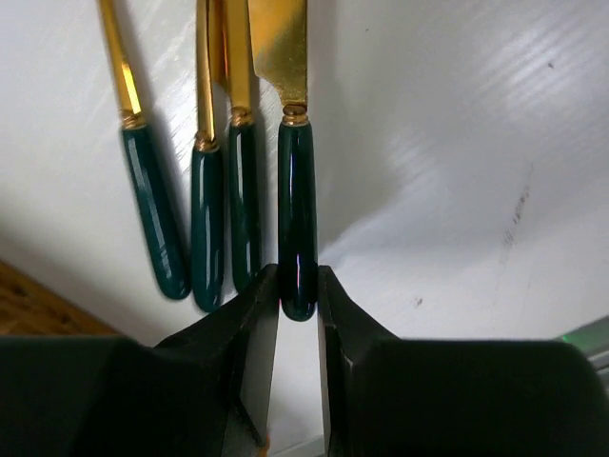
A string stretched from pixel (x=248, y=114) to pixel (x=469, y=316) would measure 131 mm.
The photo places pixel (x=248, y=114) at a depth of 123 mm.
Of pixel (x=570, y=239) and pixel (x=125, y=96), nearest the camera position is pixel (x=125, y=96).
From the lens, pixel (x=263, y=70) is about 109 mm away.
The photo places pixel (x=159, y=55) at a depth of 119 mm.
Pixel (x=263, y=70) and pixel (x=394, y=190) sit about 63 mm from each other.
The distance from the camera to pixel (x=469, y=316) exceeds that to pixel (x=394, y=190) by 33 mm.
